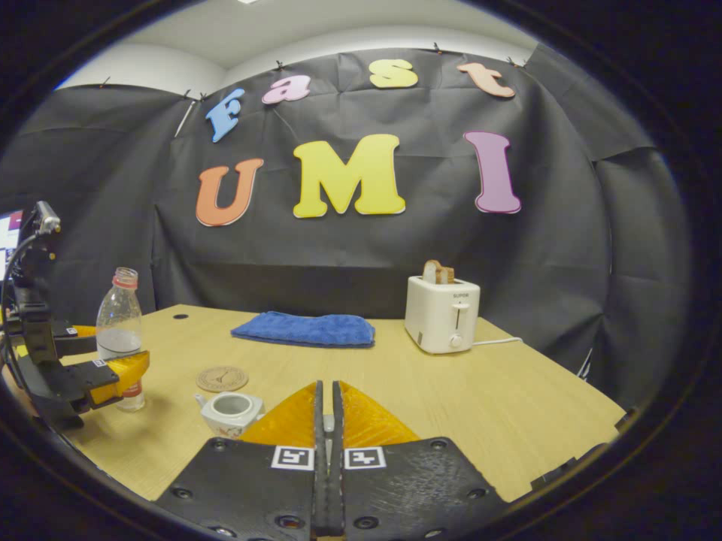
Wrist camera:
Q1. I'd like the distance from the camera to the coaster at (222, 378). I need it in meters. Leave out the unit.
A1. 0.342

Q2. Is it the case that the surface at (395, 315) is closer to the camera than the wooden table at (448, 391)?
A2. no

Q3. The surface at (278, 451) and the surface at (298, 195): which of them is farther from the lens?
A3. surface at (298, 195)

